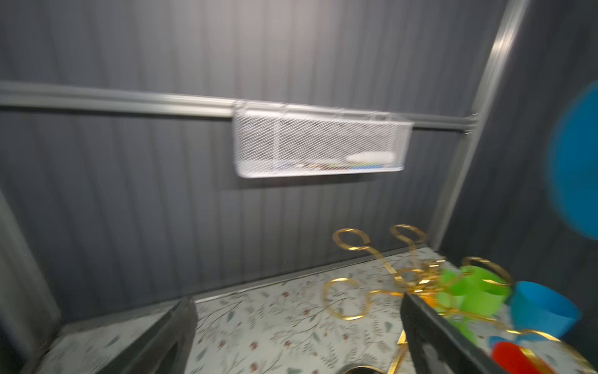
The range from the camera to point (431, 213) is 0.84 meters.
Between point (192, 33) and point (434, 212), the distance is 0.95 meters.
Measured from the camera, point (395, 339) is 0.50 meters away.
